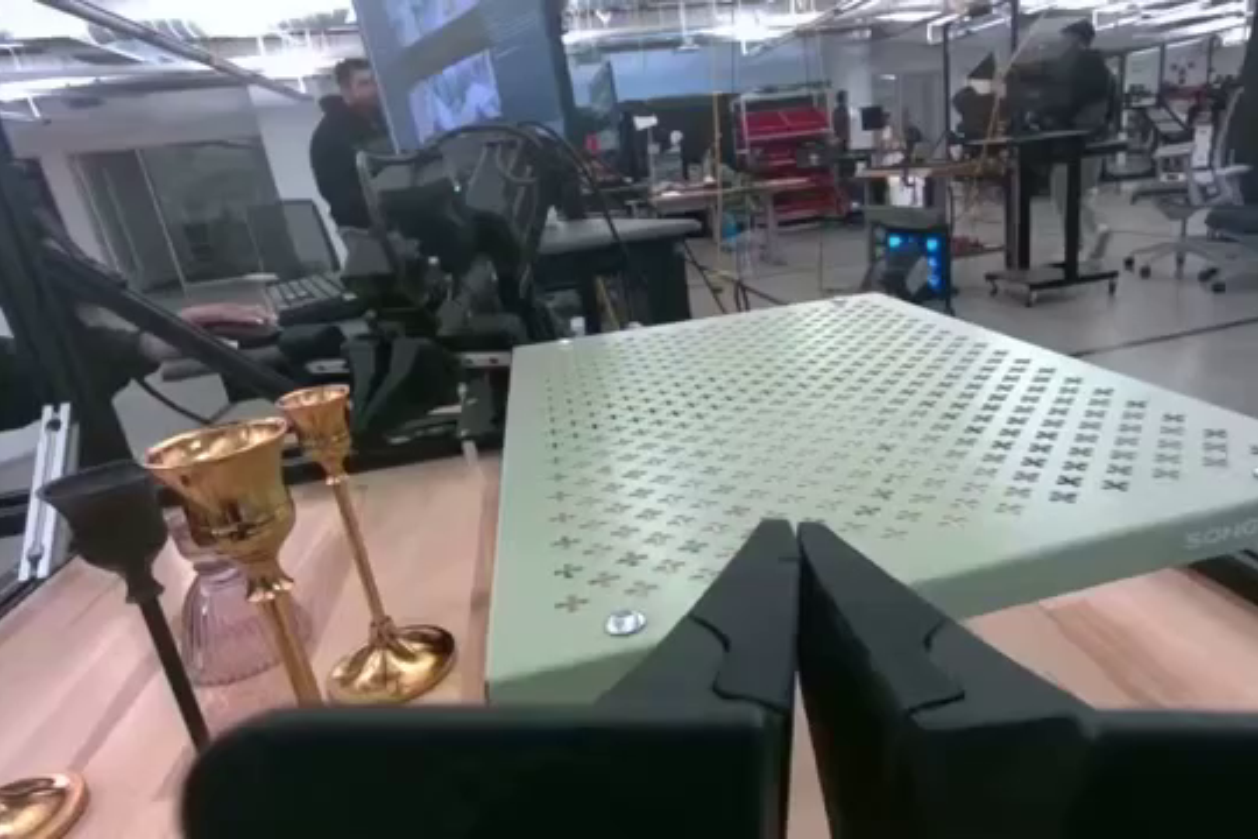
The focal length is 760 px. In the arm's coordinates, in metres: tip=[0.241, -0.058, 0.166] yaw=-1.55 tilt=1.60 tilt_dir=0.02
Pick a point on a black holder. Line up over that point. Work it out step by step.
Black holder: at (103, 497)
Going straight down, the gripper lands at: (814, 760)
Offset right in the image ≈ -0.212 m
Offset up in the image ≈ 0.119 m
Image right, in the arm's axes = (cos(yaw), sin(yaw)) = (cos(-1.55), sin(-1.55)) = (0.021, -1.000)
Image up, in the arm's axes = (-sin(yaw), cos(yaw)) = (1.000, 0.021)
Move = offset right × image right + offset up × image up = -0.212 × (0.021, -1.000) + 0.119 × (1.000, 0.021) = (0.115, 0.214) m
Goal = tip + move = (0.241, -0.058) + (0.115, 0.214) = (0.356, 0.156) m
Length of the move = √(0.115² + 0.214²) = 0.243 m
Lined up before moving (within 0.02 m)? 0.243 ≥ 0.02, so no
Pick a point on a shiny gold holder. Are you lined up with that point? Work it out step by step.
Shiny gold holder: at (399, 665)
Going straight down, the gripper lands at: (814, 760)
Offset right in the image ≈ -0.205 m
Offset up in the image ≈ 0.243 m
Image right, in the arm's axes = (cos(yaw), sin(yaw)) = (cos(-1.55), sin(-1.55)) = (0.021, -1.000)
Image up, in the arm's axes = (-sin(yaw), cos(yaw)) = (1.000, 0.021)
Move = offset right × image right + offset up × image up = -0.205 × (0.021, -1.000) + 0.243 × (1.000, 0.021) = (0.239, 0.210) m
Goal = tip + move = (0.241, -0.058) + (0.239, 0.210) = (0.480, 0.152) m
Length of the move = √(0.239² + 0.210²) = 0.318 m
Lined up (within 0.02 m)? 0.318 ≥ 0.02, so no
